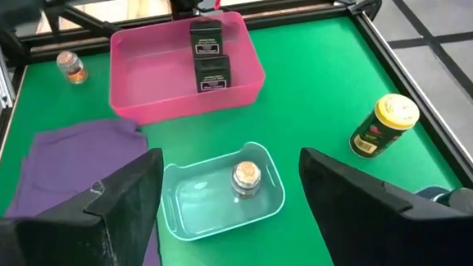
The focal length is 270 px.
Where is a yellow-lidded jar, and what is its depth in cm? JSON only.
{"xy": [393, 117], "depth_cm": 33.7}
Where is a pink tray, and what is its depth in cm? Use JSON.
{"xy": [158, 52], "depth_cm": 56.2}
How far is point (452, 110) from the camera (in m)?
1.418
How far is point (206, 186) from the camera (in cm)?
40.5
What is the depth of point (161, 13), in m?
0.639
